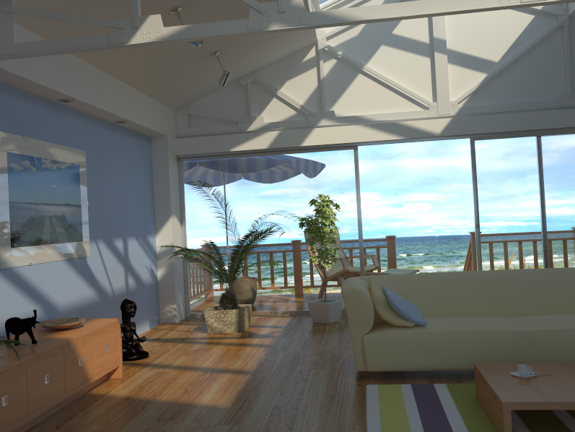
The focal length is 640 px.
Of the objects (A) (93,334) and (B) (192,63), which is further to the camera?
(B) (192,63)

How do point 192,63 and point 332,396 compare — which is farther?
point 192,63

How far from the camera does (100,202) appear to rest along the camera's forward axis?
593cm

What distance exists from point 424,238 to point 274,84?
729 centimetres

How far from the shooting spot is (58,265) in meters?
5.05

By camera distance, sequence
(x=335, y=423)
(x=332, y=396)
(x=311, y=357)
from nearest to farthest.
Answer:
(x=335, y=423)
(x=332, y=396)
(x=311, y=357)

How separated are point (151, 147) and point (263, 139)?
4.38 ft

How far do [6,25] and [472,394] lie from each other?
3661 millimetres

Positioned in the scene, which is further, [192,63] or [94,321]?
[192,63]

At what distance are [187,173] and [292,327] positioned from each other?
2399mm

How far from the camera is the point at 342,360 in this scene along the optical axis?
513 centimetres

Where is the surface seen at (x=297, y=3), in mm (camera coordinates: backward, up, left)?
(-3659, 1218, -57)

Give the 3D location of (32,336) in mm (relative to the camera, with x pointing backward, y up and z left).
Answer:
(-3890, -742, 1576)

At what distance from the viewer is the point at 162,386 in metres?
4.54

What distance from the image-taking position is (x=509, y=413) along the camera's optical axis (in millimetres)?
3150

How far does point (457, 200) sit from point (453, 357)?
9.88 metres

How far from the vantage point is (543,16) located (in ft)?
24.1

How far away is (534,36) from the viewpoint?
7371 mm

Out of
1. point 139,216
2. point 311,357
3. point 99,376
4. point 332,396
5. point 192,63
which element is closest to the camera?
point 332,396

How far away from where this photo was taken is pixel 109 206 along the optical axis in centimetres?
613

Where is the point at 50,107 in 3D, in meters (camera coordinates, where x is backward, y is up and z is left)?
(-5.03, 0.87, 1.90)

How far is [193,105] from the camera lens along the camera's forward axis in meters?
7.84

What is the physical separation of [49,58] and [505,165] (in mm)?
5073
